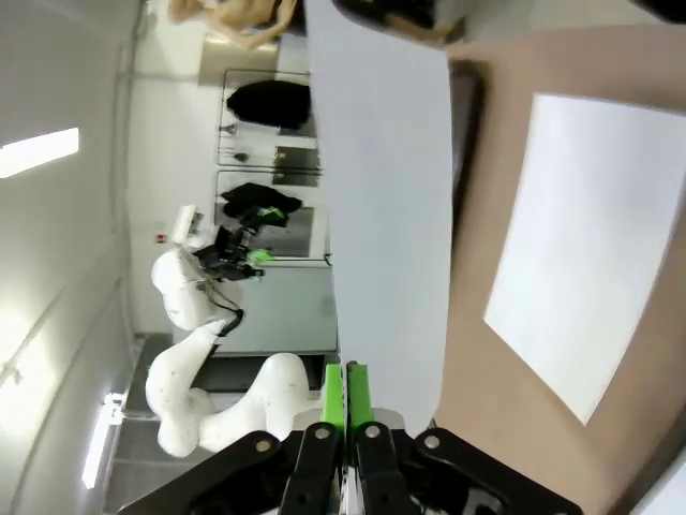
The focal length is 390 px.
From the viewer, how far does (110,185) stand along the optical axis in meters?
3.408

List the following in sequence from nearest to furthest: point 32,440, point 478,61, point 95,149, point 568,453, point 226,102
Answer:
point 568,453, point 478,61, point 32,440, point 95,149, point 226,102

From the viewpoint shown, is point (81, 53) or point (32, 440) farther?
point (81, 53)

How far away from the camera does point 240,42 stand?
1696 mm

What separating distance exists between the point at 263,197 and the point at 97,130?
72.44 inches

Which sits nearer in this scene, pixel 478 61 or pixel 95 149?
pixel 478 61

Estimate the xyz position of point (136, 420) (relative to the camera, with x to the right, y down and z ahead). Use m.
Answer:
(-2.169, 1.603, 3.412)

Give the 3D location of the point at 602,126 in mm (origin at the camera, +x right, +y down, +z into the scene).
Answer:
(243, -132, 290)

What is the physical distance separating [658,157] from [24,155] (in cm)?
277.4

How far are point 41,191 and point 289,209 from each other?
242.5 centimetres

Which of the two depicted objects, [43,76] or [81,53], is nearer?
[43,76]

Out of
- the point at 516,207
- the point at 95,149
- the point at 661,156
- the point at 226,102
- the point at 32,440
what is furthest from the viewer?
the point at 226,102

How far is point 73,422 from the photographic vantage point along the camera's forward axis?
2398 mm

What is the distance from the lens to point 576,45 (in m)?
0.305

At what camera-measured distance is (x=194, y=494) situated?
72 millimetres

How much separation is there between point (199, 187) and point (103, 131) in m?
1.236

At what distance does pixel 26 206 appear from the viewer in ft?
6.139

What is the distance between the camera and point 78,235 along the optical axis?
275.3 centimetres

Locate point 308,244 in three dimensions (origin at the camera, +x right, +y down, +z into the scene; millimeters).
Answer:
(-429, -261, 4545)

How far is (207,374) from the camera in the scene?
4900mm

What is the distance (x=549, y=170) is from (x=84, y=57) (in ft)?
11.354

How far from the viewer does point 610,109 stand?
0.277m

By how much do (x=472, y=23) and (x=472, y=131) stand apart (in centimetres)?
194.5
